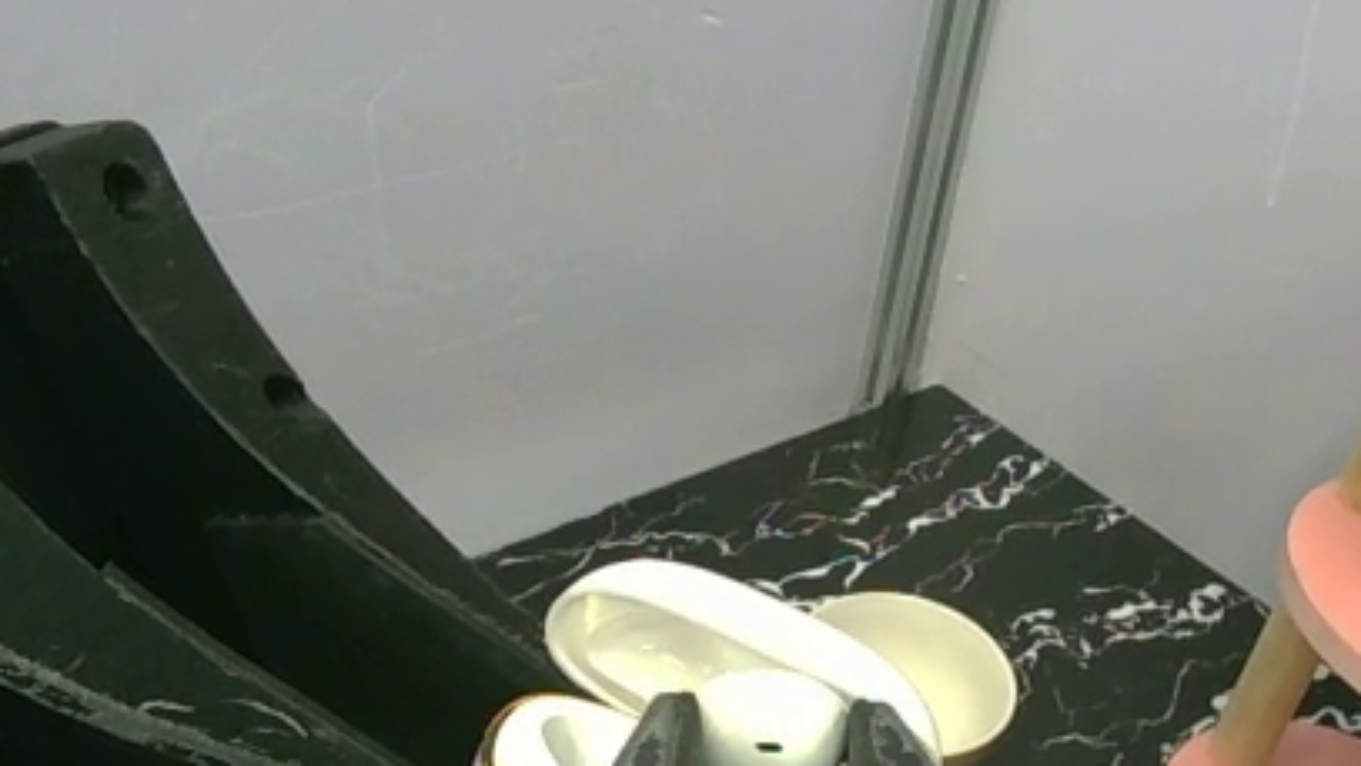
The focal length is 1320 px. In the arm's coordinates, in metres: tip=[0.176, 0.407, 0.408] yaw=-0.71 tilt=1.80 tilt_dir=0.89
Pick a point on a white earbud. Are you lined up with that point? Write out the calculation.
White earbud: at (774, 724)
Spot straight below the gripper: (776, 726)
Error right in the image: about -0.001 m
Error up in the image: about -0.005 m
Image right, in the arm's axes = (cos(yaw), sin(yaw)) = (cos(-0.71), sin(-0.71)) = (0.758, -0.652)
Image up, in the arm's axes = (-sin(yaw), cos(yaw)) = (0.652, 0.758)
Move = error right * image right + error up * image up = -0.001 * (0.758, -0.652) + (-0.005) * (0.652, 0.758) = (-0.004, -0.003) m
Target = tip + move = (0.176, 0.407) + (-0.004, -0.003) = (0.172, 0.404) m
Length of the move = sqrt((-0.004)^2 + (-0.003)^2) = 0.005 m
Lined up (within 0.02 m)? 0.005 < 0.02, so yes
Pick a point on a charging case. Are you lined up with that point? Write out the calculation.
Charging case: at (640, 627)
Spot straight below the gripper: (776, 726)
Error right in the image: about -0.017 m
Error up in the image: about 0.018 m
Image right, in the arm's axes = (cos(yaw), sin(yaw)) = (cos(-0.71), sin(-0.71)) = (0.758, -0.652)
Image up, in the arm's axes = (-sin(yaw), cos(yaw)) = (0.652, 0.758)
Move = error right * image right + error up * image up = -0.017 * (0.758, -0.652) + 0.018 * (0.652, 0.758) = (-0.001, 0.025) m
Target = tip + move = (0.176, 0.407) + (-0.001, 0.025) = (0.175, 0.432) m
Length of the move = sqrt((-0.001)^2 + 0.025^2) = 0.025 m
Lined up (within 0.02 m)? 0.025 >= 0.02, so no
